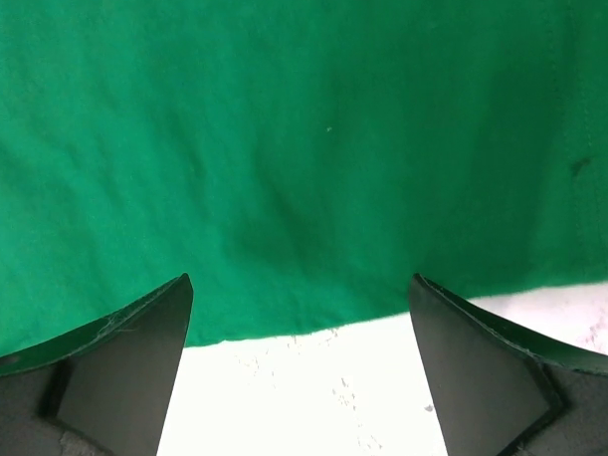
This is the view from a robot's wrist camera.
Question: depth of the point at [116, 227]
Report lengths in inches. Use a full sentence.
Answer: From the viewpoint of this photo, the point at [116, 227] is 7 inches away.

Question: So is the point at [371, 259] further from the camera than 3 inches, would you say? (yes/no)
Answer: yes

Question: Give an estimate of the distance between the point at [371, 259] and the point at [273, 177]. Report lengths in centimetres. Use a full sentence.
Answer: Going straight from the point at [371, 259] to the point at [273, 177] covers 5 centimetres.

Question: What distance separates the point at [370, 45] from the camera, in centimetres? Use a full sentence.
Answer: The camera is separated from the point at [370, 45] by 13 centimetres.

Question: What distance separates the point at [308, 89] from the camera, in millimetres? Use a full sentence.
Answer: From the lens, the point at [308, 89] is about 138 millimetres away.

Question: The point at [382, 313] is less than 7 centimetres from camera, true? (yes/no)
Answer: no

